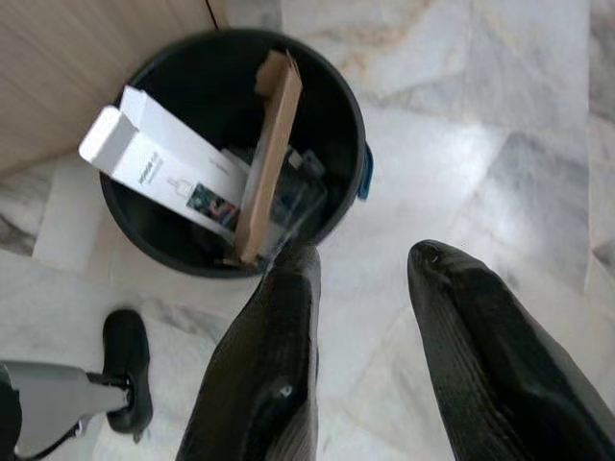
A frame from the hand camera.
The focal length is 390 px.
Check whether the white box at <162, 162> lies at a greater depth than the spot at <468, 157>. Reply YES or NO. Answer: NO
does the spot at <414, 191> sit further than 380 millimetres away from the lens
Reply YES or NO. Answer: YES
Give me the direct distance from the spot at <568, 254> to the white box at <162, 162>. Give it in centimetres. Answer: approximately 66.9 centimetres
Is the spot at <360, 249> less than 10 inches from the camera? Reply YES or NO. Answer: NO
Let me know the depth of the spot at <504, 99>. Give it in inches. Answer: approximately 28.3 inches
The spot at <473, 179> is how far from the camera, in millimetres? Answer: approximately 694 millimetres
